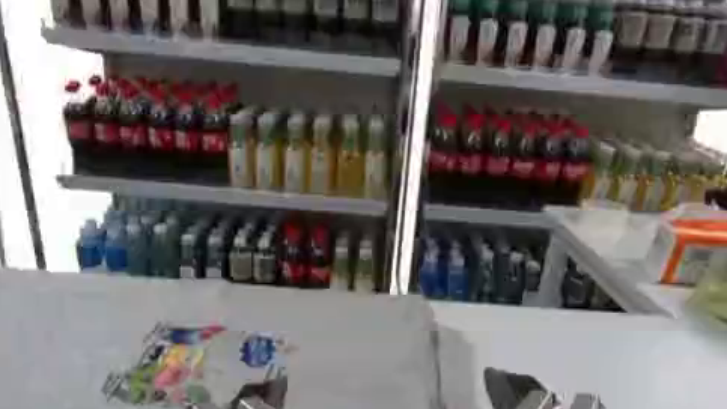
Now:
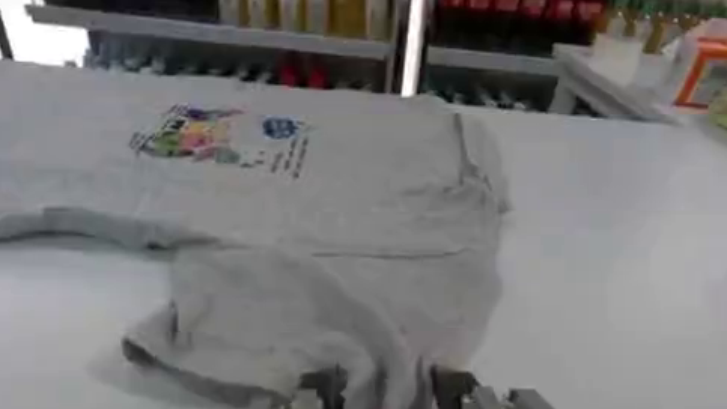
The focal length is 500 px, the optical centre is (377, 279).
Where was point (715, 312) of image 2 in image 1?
out of view
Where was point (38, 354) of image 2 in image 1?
out of view
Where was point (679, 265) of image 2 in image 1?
out of view
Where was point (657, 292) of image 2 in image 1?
out of view
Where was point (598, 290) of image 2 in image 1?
out of view
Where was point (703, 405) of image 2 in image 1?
out of view
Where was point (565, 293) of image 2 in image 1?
out of view
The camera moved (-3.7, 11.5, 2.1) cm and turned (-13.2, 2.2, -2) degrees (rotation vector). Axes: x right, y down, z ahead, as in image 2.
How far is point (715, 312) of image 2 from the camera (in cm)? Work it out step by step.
Same point in image 1: out of view, so can't triangulate
Depth by eye ≈ 29.8 cm
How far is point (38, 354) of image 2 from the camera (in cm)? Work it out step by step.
Same point in image 1: out of view, so can't triangulate
Depth by eye ≈ 21.7 cm
